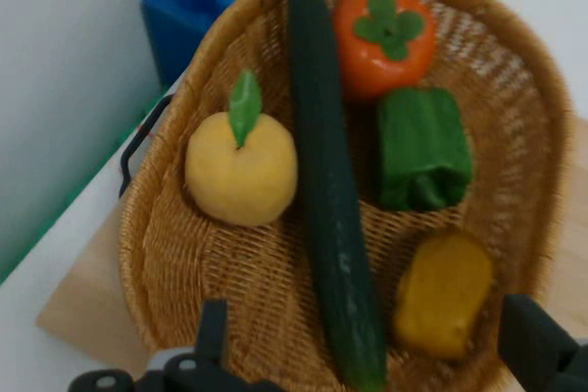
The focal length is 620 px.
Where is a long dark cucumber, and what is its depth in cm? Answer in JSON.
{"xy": [332, 224], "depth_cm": 39.9}
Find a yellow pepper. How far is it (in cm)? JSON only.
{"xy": [442, 295], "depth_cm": 38.7}
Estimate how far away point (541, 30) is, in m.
0.549
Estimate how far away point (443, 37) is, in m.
0.499
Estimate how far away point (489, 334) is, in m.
0.395
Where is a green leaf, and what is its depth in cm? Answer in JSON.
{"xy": [245, 104], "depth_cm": 41.7}
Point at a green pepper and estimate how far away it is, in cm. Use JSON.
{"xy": [424, 149], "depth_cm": 41.6}
